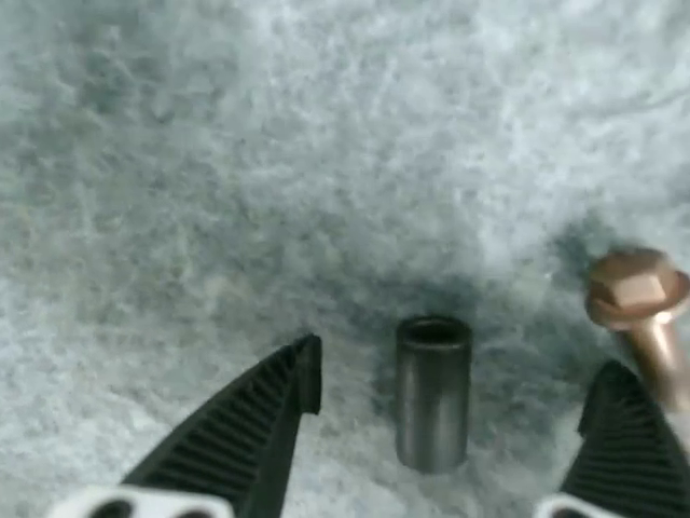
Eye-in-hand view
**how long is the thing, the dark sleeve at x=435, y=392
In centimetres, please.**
3.9 cm

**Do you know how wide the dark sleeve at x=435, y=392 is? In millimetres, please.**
17 mm

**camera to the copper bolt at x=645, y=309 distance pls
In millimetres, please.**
102 mm

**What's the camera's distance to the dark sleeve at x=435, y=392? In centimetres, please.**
11.4 cm

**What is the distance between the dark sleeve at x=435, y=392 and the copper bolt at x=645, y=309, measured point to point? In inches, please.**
1.9 in

